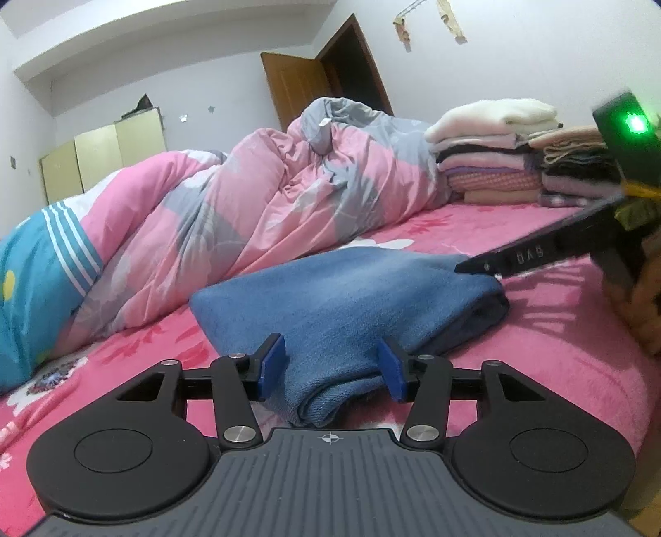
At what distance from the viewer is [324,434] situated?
6.2 centimetres

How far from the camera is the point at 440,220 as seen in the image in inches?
24.57

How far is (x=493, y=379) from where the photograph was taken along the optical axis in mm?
82

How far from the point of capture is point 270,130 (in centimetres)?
77.2

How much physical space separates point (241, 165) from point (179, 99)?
7.110ft

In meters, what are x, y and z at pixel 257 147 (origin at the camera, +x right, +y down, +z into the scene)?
(-0.184, -0.317, 0.725)

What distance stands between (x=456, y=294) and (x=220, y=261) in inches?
19.13

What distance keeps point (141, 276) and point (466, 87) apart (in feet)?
5.891

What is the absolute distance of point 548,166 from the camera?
0.419 metres

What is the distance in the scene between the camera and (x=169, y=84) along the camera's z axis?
2040mm

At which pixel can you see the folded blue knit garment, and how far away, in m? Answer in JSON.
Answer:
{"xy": [351, 298], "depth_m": 0.185}

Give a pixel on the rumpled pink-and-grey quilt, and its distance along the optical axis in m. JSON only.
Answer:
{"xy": [265, 198], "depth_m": 0.662}

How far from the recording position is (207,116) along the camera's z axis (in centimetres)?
221.9

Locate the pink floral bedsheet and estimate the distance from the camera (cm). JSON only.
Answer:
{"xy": [558, 372], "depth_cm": 12.9}

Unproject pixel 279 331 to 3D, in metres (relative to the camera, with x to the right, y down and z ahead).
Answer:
(-0.029, 0.032, 0.174)

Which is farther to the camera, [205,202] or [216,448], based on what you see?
[205,202]

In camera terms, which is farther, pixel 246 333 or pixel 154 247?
pixel 154 247

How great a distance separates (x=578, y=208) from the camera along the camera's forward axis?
1.271ft

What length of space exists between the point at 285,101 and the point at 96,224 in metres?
2.152

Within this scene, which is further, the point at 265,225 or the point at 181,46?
the point at 181,46
